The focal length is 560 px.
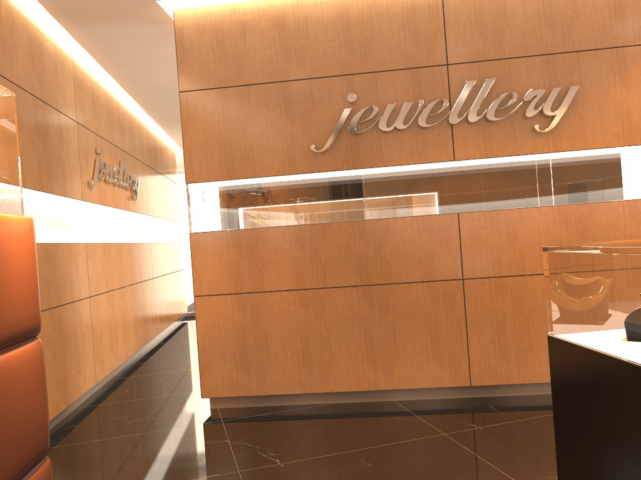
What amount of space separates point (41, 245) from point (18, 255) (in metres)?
2.40

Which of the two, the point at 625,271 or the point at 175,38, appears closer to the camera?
the point at 625,271

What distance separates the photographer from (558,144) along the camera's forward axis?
421cm

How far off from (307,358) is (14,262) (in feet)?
8.96

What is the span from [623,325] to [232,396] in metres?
3.31

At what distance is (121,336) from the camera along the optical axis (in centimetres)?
620

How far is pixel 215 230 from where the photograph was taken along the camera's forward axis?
4.49 metres

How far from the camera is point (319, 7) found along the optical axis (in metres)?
4.38

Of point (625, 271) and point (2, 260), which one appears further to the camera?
point (2, 260)

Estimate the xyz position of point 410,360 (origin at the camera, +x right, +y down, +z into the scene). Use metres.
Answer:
(0.71, 0.95, 4.33)

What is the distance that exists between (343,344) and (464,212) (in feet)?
4.59

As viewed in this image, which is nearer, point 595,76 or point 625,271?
point 625,271

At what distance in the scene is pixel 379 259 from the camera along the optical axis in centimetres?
435

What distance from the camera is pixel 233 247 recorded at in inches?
176

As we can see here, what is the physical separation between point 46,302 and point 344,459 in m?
2.58

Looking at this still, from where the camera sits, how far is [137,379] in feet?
19.0

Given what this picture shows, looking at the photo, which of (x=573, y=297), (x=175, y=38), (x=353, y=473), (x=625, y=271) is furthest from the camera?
(x=175, y=38)

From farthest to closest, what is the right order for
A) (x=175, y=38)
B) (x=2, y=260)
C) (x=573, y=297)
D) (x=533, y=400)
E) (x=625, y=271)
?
1. (x=175, y=38)
2. (x=533, y=400)
3. (x=573, y=297)
4. (x=2, y=260)
5. (x=625, y=271)

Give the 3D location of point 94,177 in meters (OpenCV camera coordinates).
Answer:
(-2.28, -0.63, 5.60)

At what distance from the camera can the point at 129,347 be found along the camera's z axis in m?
6.53

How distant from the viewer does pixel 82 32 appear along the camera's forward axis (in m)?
4.94

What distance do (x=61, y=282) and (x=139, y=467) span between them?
74.0 inches

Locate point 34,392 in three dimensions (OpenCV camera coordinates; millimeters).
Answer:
(-1090, 584, 2117)
